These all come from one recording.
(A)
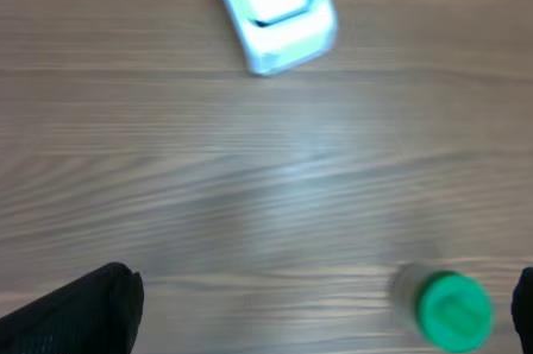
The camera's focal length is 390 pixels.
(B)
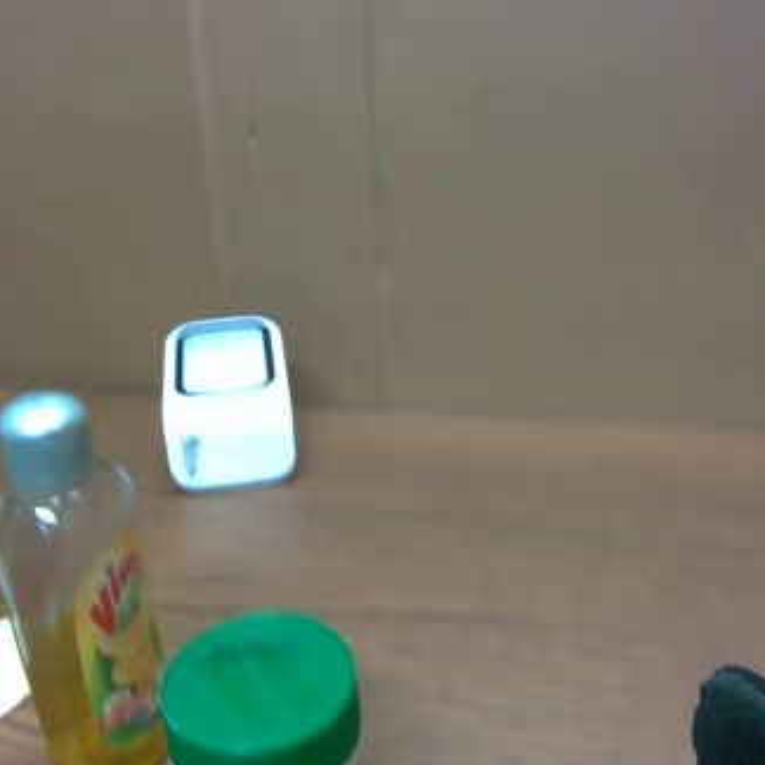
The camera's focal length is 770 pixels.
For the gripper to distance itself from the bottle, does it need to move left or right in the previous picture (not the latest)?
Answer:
Left.
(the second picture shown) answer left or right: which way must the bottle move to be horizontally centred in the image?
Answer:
Right.
